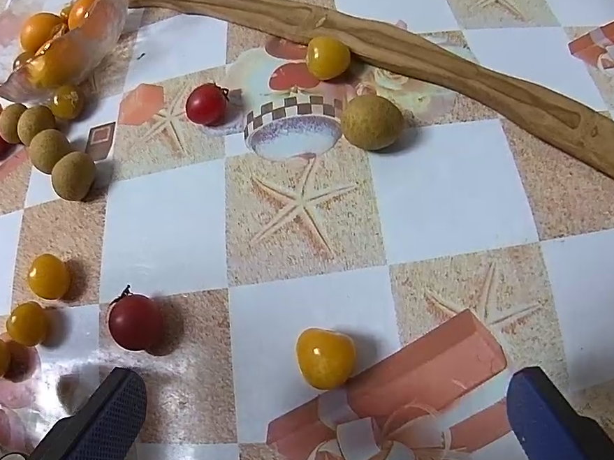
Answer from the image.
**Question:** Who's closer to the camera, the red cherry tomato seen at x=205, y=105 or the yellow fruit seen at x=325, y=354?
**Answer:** The yellow fruit.

